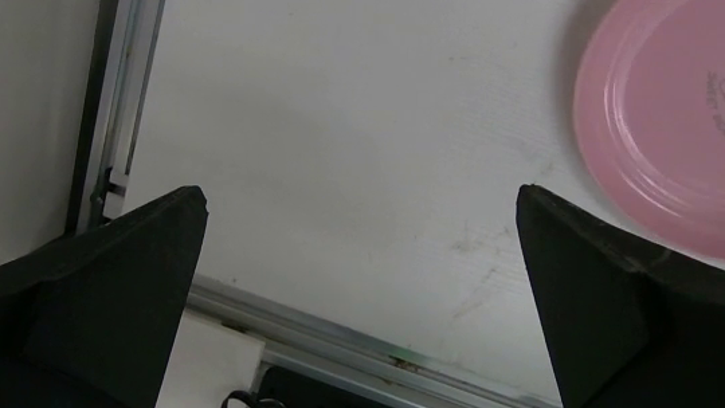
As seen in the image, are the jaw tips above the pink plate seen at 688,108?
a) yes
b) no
b
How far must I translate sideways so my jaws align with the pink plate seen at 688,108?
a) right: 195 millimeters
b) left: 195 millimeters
a
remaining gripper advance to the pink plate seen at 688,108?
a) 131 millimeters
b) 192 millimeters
a
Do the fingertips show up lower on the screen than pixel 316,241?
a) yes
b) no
b
